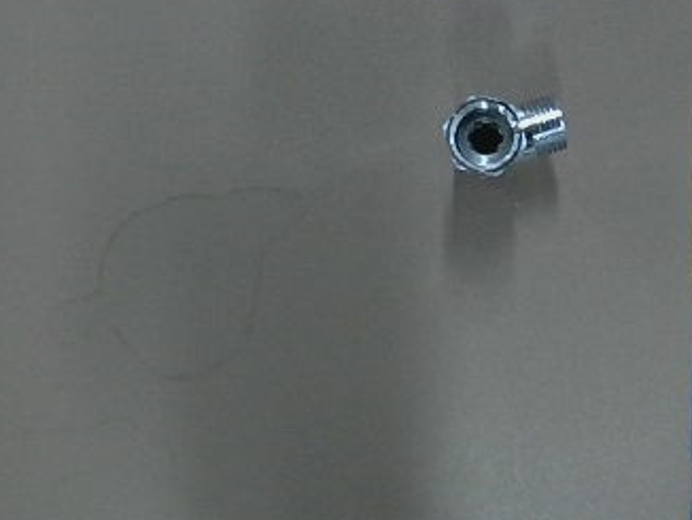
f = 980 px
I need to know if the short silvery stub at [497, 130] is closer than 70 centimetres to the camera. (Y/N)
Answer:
Y
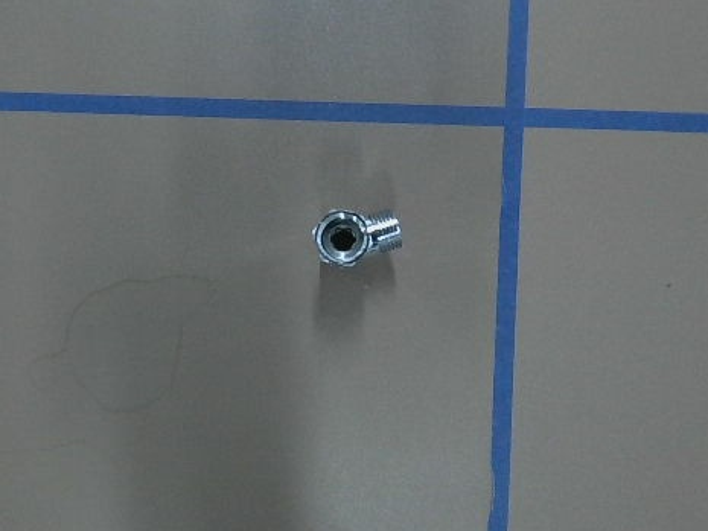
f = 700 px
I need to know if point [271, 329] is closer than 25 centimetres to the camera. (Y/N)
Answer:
N
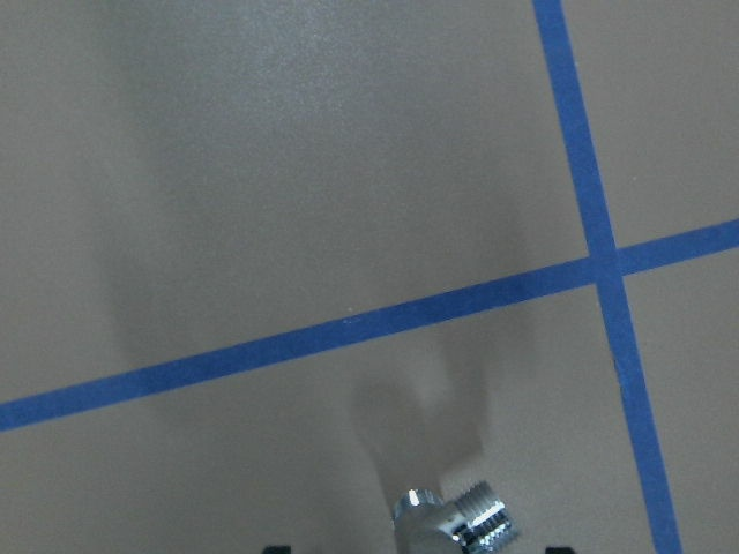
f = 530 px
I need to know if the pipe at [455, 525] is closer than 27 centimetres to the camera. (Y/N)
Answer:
Y
